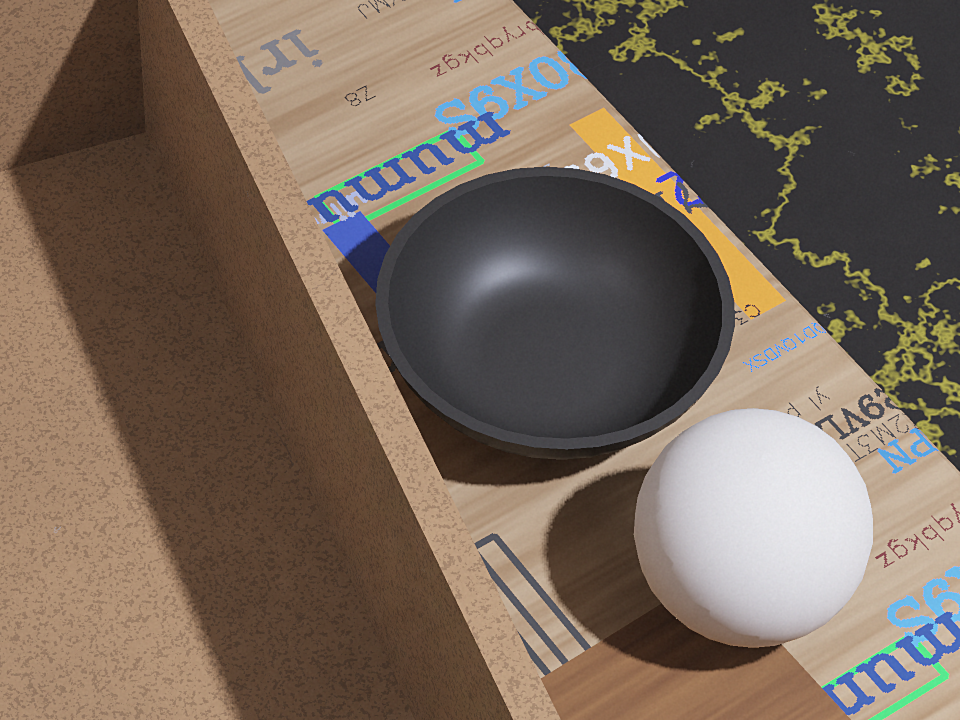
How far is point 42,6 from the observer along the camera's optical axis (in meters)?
0.71

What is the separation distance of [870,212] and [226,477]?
1222 millimetres

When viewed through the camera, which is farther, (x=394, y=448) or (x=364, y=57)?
(x=364, y=57)

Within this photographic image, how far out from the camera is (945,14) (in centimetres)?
198.5

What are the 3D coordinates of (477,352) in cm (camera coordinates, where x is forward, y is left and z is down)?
(72.4, 0.1, -0.2)

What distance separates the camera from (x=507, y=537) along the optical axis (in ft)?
2.29

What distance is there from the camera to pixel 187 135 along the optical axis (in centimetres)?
71.5

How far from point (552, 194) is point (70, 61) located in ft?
0.40

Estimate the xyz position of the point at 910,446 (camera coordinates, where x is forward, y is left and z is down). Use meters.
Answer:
(0.718, -0.103, 0.021)

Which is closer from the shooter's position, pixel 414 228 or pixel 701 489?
pixel 701 489

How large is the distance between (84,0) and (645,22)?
127.3 centimetres

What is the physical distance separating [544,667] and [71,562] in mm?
110

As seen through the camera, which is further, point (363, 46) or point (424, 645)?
point (363, 46)

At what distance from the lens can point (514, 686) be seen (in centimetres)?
58.5

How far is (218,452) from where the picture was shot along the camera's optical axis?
0.70 meters

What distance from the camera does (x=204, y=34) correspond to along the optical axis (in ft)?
2.25

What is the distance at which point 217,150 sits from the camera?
0.69 meters
